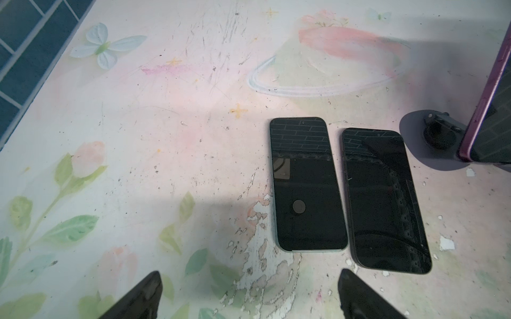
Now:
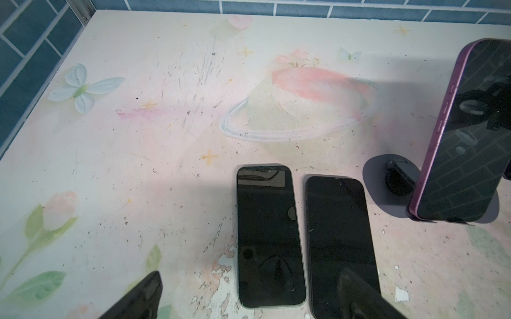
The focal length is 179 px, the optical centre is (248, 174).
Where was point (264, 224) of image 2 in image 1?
[300, 172]
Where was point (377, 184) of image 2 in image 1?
[416, 138]
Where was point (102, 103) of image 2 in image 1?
[124, 60]
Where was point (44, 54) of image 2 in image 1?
[62, 15]
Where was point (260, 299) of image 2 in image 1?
[299, 244]
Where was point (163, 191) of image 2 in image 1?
[193, 142]
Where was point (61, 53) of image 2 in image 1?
[79, 17]
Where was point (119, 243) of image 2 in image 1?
[151, 190]
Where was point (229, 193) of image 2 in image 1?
[260, 145]
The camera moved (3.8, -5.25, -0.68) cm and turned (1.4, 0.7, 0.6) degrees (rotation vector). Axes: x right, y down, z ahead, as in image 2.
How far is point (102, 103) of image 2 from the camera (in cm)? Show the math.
Same point in image 1: (124, 60)
Lens distortion: small, but non-square pixels can throw off triangulation
Depth ≈ 29.5 cm
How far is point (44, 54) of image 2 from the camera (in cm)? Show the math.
Same point in image 1: (62, 15)
Lens distortion: small, but non-square pixels can throw off triangulation
Depth ≈ 35.9 cm
